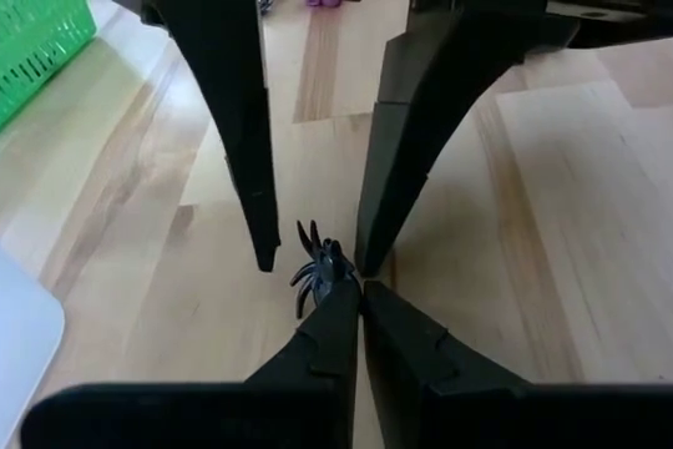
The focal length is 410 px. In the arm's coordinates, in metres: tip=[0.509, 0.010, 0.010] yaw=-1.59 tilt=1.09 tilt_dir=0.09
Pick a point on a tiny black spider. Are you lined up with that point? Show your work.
Tiny black spider: at (320, 265)
Going straight down, the gripper lands at: (366, 318)
Gap right in the picture ~ -0.012 m
Gap up in the picture ~ 0.015 m
Picture right, in the arm's axes = (cos(yaw), sin(yaw)) = (cos(-1.59), sin(-1.59)) = (-0.019, -1.000)
Picture up, in the arm's axes = (-sin(yaw), cos(yaw)) = (1.000, -0.019)
Move = gap right * picture right + gap up * picture up = -0.012 * (-0.019, -1.000) + 0.015 * (1.000, -0.019) = (0.015, 0.012) m
Target = tip + move = (0.509, 0.010) + (0.015, 0.012) = (0.524, 0.022) m
Length of the move = sqrt(0.015**2 + 0.012**2) = 0.019 m
Lined up (within 0.02 m)? 0.019 < 0.02, so yes
